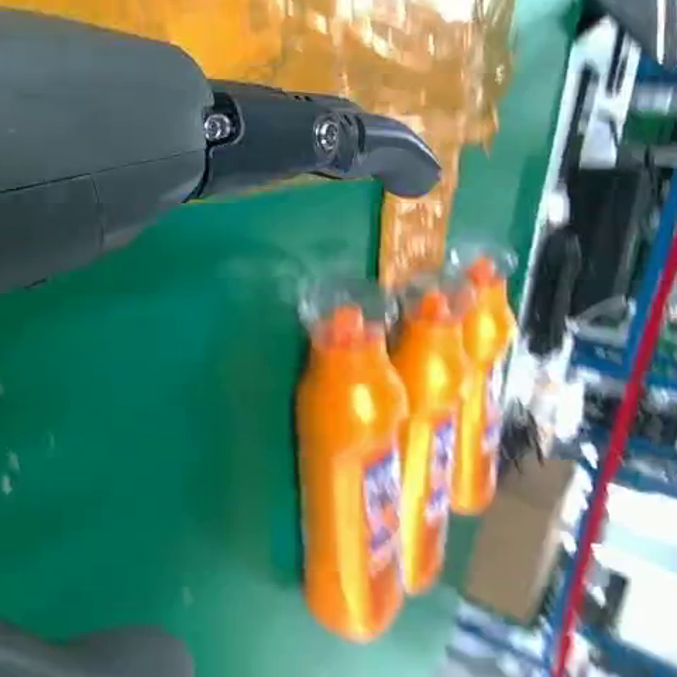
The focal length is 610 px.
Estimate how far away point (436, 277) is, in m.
0.52
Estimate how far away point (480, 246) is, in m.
0.64
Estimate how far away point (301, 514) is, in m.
0.47
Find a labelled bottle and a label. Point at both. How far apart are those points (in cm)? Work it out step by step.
Labelled bottle: at (350, 402), depth ≈ 38.1 cm
Label: at (384, 485), depth ≈ 41.7 cm
Difference across the image ≈ 6.7 cm
Depth difference = 41.7 - 38.1 = 3.6 cm
Distance = √(difference across the image² + depth difference²) = √(6.7² + 3.6²) = 7.6 cm
